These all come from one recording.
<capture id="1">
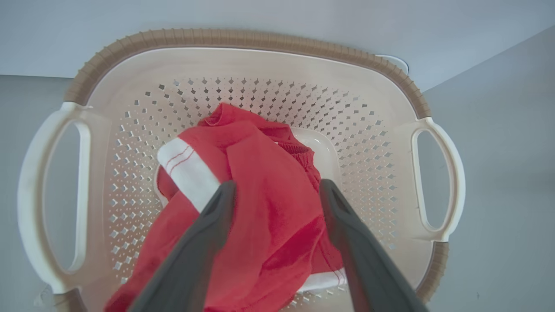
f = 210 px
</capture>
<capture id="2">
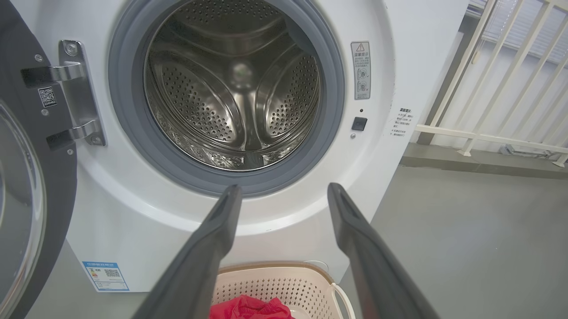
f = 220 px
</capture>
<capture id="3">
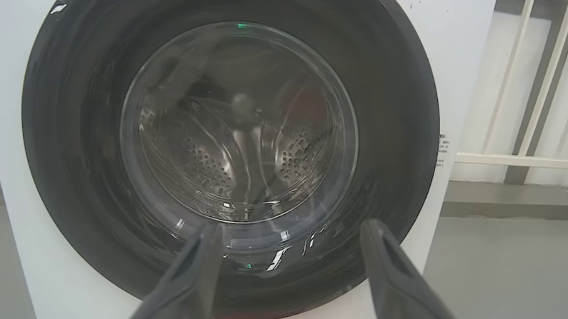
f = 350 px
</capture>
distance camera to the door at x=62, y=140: 410mm
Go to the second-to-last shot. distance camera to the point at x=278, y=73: 645mm
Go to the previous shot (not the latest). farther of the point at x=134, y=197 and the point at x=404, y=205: The point at x=404, y=205
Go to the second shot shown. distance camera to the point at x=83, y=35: 253mm
